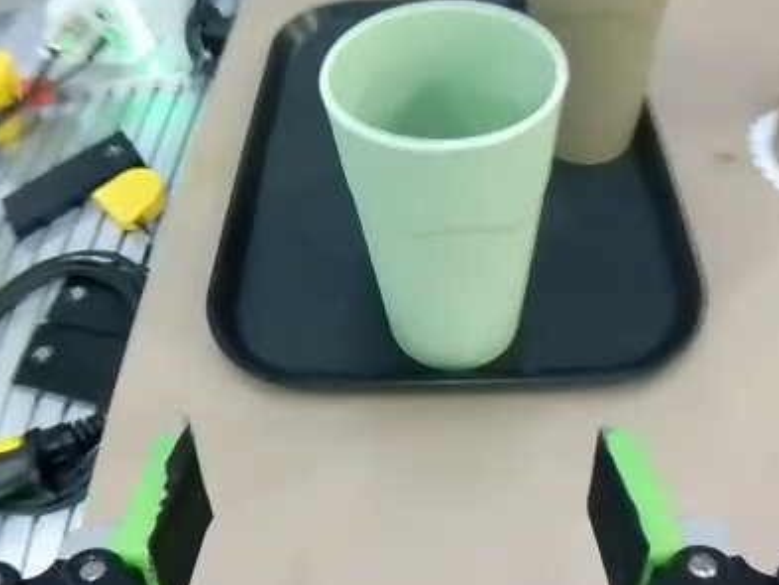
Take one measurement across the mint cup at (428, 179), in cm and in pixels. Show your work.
Actual size ≈ 7.5 cm
Edge pixels: (341, 163), (542, 201)
Apparent size = √((542 − 341)² + (201 − 163)²) = 205 px
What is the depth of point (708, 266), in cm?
37.6
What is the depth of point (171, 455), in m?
0.126
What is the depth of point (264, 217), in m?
0.428
